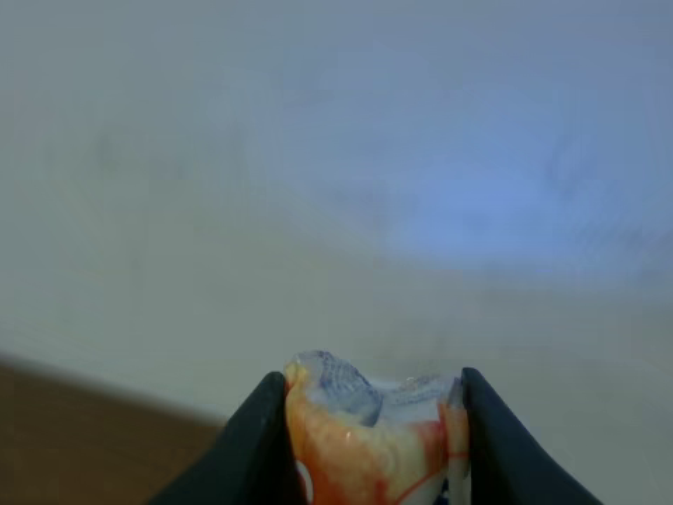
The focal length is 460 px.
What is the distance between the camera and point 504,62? The depth is 144mm.
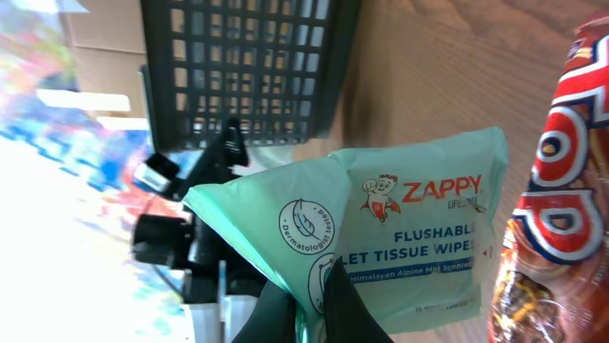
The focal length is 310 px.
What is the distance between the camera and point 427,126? The depth is 249mm.
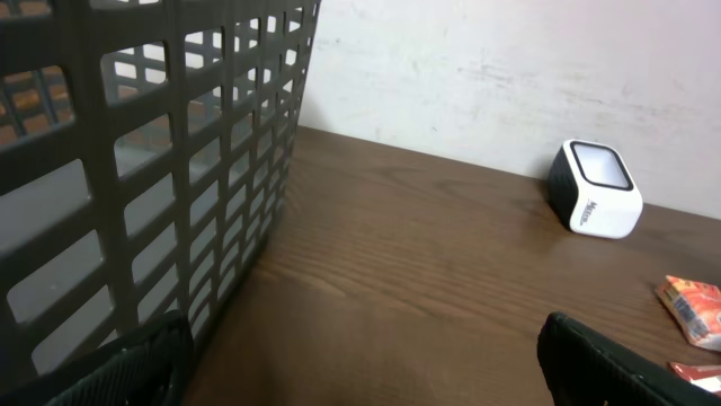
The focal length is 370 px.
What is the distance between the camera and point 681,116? The depth is 520mm.
